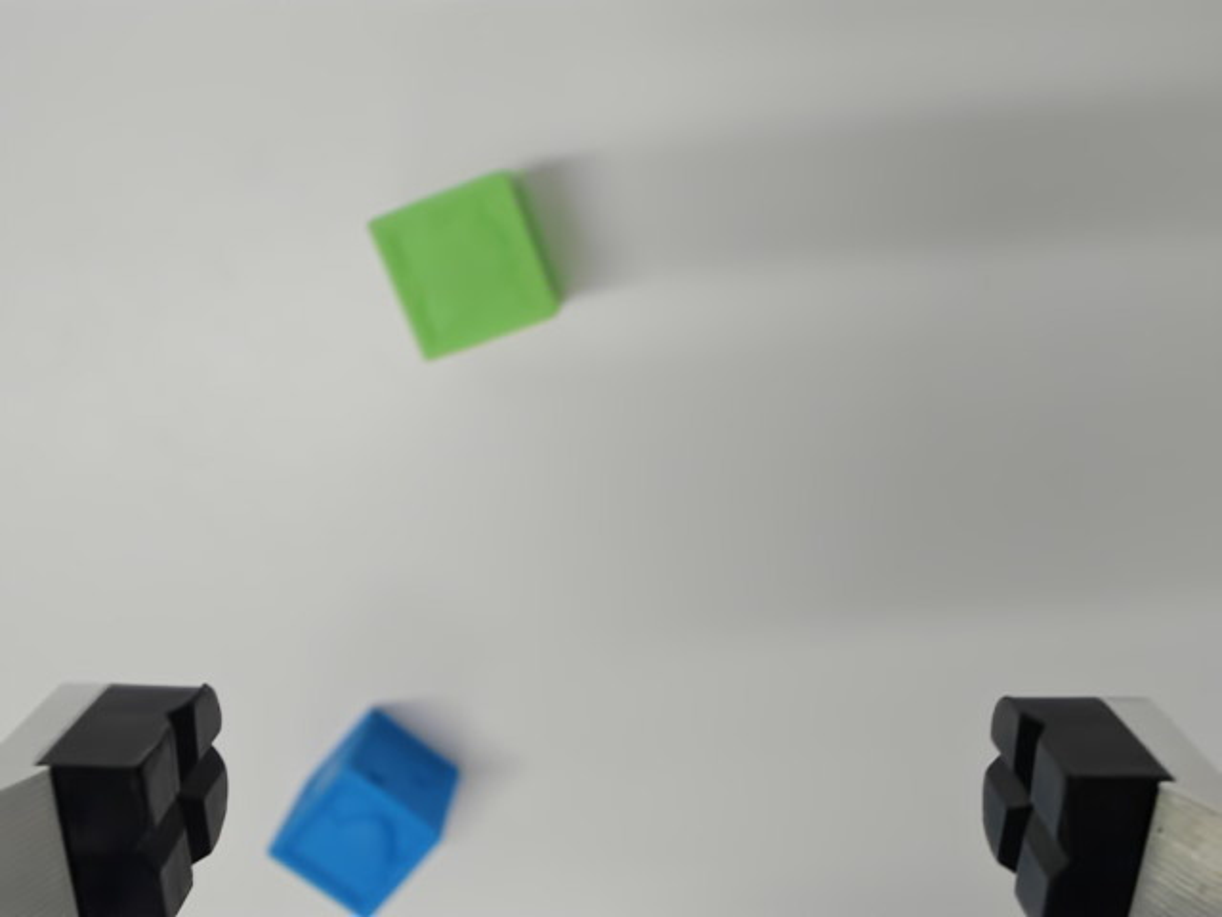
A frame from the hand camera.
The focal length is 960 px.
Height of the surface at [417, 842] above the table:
52 millimeters.
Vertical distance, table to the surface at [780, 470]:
0 millimeters.
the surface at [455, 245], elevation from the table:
49 millimeters.
